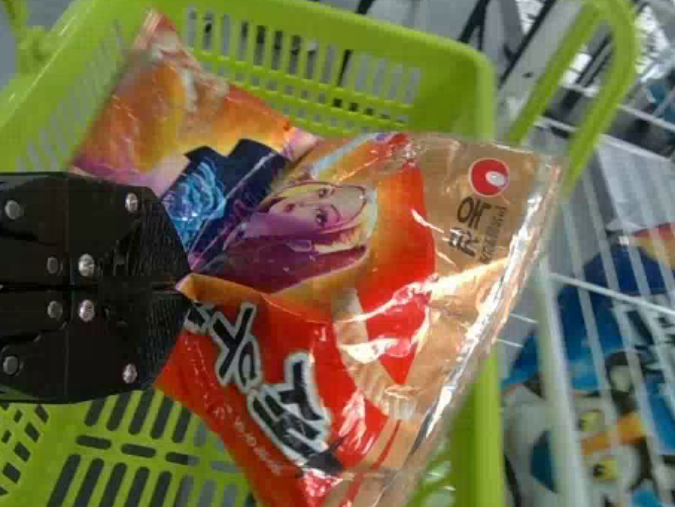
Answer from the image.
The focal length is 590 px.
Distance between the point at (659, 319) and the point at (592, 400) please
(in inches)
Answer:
3.1
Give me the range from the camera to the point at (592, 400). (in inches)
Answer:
16.8
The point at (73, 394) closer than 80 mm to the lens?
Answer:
No
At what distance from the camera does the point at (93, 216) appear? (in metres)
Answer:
0.143
